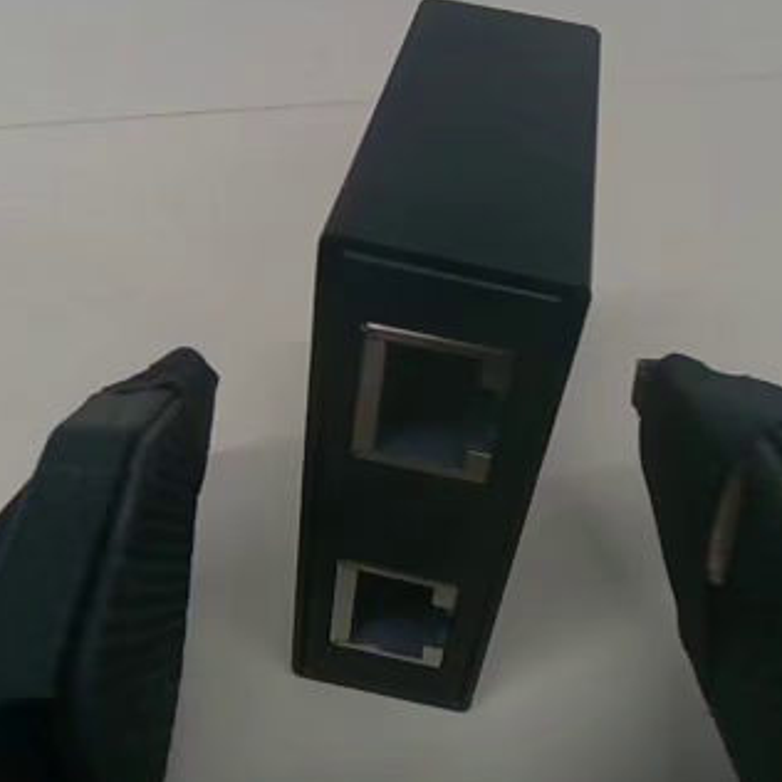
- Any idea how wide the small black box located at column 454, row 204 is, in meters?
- 0.021 meters
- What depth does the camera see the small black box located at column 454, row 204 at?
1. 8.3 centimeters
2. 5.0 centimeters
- 1.
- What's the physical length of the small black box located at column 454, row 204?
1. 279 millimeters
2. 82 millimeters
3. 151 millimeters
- 2.
